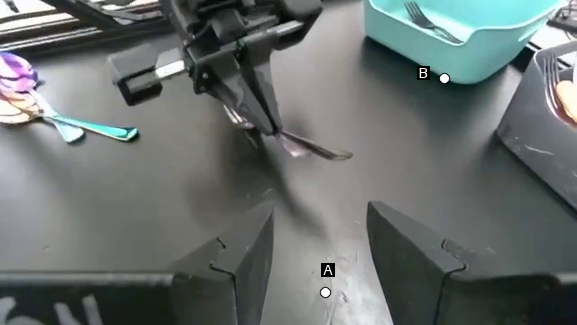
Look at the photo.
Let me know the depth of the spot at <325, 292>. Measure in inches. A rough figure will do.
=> About 8 inches from the camera.
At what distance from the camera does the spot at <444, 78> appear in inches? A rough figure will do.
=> It's about 14 inches away.
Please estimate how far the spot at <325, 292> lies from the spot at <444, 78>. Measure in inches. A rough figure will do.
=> Somewhere around 11 inches.
